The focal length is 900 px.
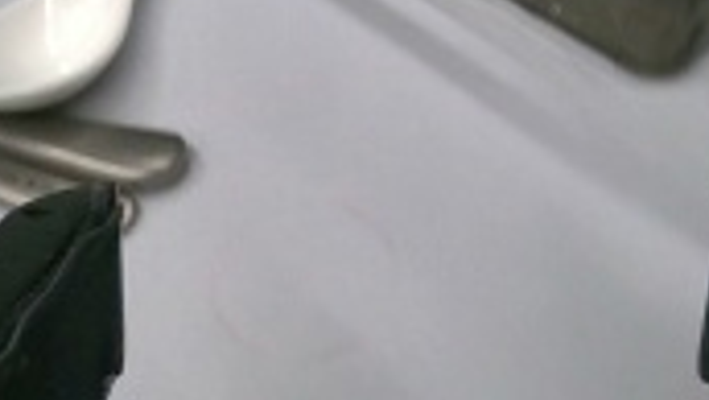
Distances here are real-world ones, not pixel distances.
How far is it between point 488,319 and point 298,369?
38mm

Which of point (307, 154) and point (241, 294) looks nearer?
point (241, 294)

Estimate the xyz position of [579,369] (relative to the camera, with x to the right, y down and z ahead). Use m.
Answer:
(0.042, 0.031, 0.169)

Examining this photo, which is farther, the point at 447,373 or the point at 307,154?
the point at 307,154

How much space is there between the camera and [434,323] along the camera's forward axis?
0.580ft

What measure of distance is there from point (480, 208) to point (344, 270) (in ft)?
0.106

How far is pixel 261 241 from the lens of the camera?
192mm

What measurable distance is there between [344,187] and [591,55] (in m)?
0.070

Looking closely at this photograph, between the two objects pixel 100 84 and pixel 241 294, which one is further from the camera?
pixel 100 84

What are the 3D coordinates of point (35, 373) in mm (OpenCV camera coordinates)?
(-26, 14, 71)

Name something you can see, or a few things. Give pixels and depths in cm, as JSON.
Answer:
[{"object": "white ceramic spoon", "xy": [55, 14], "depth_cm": 23.7}]

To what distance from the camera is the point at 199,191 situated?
0.661ft

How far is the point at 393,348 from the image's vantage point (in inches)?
6.86

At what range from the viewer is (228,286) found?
0.610 ft

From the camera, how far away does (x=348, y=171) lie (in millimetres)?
202

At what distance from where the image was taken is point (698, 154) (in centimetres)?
19.7

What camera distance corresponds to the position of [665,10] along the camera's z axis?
0.194 meters
